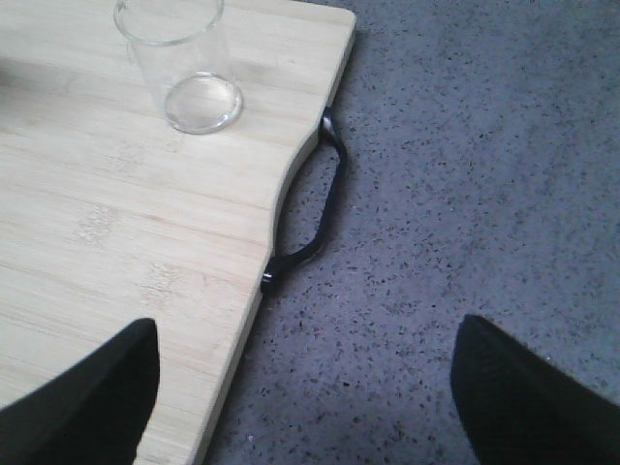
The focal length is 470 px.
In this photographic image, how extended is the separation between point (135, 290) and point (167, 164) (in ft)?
0.23

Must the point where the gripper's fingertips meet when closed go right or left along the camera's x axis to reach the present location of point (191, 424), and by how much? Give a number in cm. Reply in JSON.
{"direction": "left", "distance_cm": 4.6}

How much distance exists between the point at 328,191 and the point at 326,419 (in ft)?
0.37

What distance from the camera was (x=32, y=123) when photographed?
260 mm

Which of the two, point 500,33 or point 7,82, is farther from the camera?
point 500,33

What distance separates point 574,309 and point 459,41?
187 mm

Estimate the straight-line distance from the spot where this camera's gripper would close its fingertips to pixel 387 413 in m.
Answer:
0.10

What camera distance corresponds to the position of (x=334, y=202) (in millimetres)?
246

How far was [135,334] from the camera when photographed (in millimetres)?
102

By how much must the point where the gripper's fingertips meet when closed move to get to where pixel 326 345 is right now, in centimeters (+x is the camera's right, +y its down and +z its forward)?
(0.5, 2.3, 9.4)

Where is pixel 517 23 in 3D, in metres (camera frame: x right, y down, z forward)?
(0.137, -0.134, 0.322)

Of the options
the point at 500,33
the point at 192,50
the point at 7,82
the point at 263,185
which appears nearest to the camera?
the point at 192,50

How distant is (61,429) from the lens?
0.07m

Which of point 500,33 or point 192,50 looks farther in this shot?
point 500,33

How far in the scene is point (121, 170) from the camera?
0.24 metres

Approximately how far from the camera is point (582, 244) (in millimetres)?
236

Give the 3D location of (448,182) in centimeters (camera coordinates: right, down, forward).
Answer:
(7.2, -2.1, 25.6)

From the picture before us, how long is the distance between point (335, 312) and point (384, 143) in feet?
0.34

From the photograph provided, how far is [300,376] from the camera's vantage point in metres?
0.20

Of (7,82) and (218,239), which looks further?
(7,82)

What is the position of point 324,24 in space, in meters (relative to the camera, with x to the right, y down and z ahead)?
(0.006, -0.123, 0.298)

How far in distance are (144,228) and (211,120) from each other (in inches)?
2.72

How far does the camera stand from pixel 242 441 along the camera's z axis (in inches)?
7.56

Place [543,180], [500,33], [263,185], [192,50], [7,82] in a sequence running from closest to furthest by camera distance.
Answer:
[192,50], [263,185], [543,180], [7,82], [500,33]

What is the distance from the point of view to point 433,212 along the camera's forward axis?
9.70 inches

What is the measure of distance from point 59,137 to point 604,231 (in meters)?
0.28

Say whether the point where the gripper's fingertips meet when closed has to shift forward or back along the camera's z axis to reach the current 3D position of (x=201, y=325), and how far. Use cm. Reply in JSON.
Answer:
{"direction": "forward", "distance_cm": 8.1}
